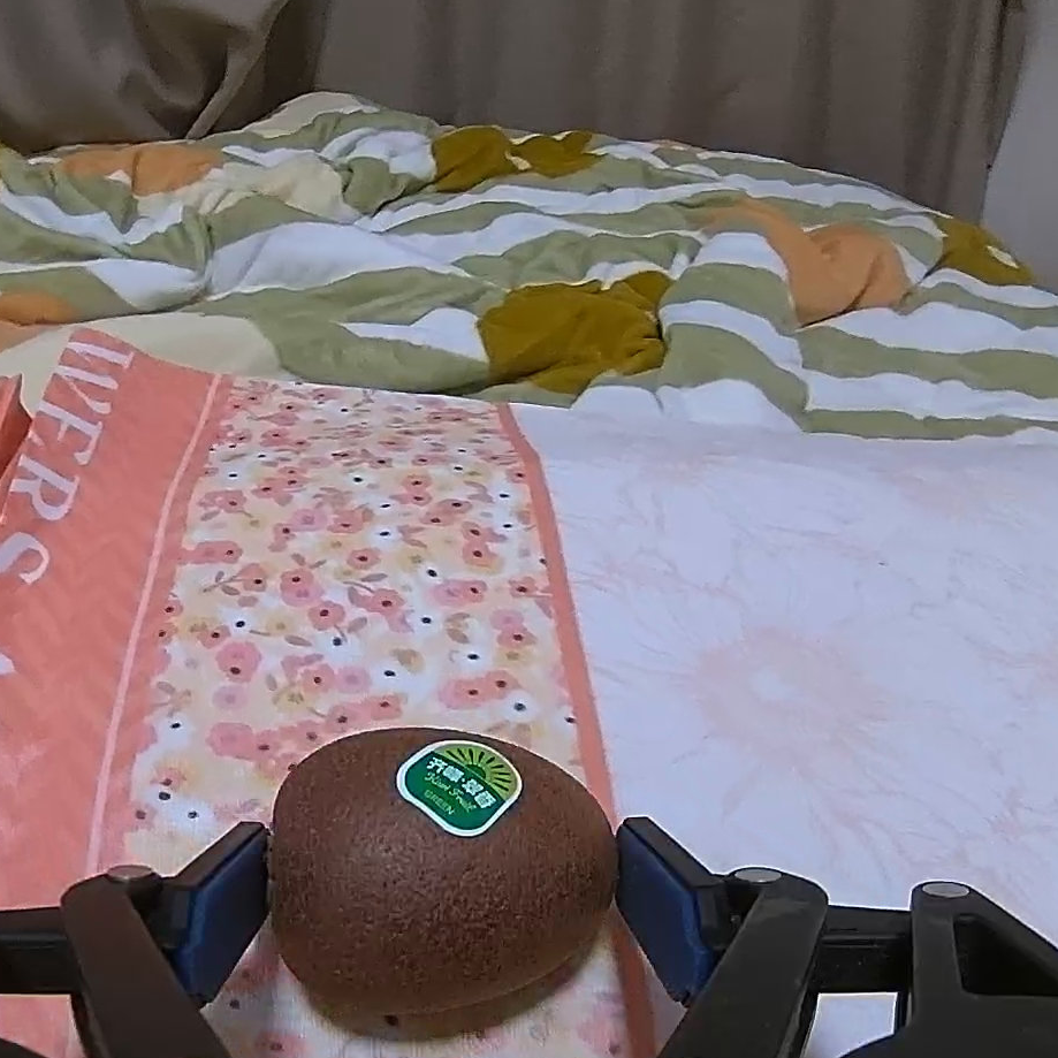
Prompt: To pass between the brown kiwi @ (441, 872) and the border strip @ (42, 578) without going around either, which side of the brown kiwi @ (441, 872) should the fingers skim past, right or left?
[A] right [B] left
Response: B

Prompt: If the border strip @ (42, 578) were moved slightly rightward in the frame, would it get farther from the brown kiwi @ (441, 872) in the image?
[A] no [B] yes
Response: A

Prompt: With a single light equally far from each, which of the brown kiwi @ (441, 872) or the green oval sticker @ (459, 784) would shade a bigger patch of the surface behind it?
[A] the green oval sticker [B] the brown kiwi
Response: B

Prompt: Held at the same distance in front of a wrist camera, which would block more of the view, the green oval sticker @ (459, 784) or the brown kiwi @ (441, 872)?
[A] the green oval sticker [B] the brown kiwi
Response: B

